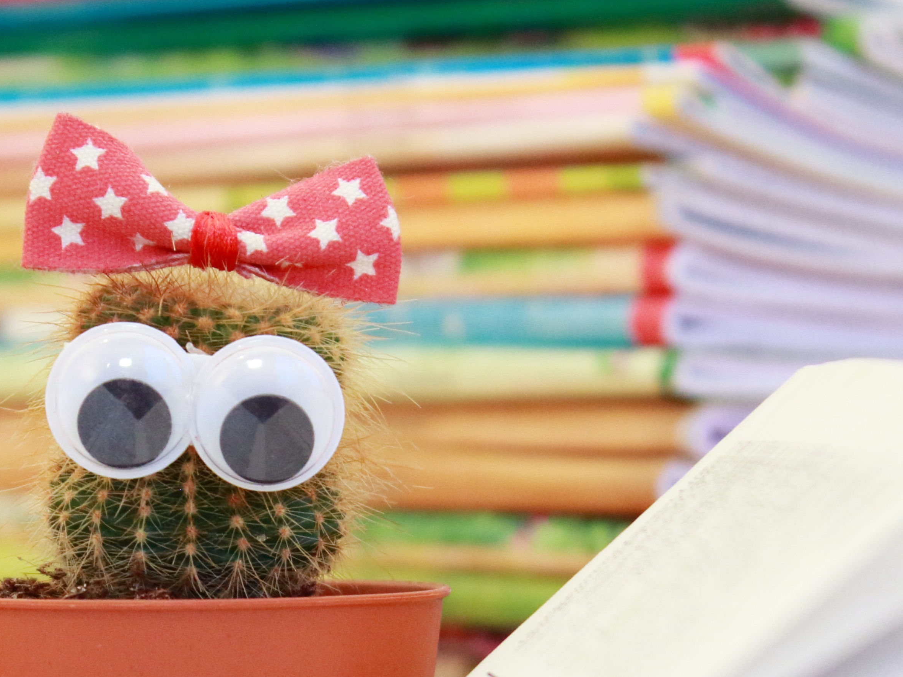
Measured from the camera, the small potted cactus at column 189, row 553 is 26.6 cm away.
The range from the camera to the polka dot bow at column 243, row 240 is 27.1 cm.
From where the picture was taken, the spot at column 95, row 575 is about 27.4 cm away.
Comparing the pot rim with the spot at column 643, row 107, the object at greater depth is the spot at column 643, row 107.
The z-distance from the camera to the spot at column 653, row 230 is 37.7 cm.
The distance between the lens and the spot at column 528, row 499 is 38.8 cm.
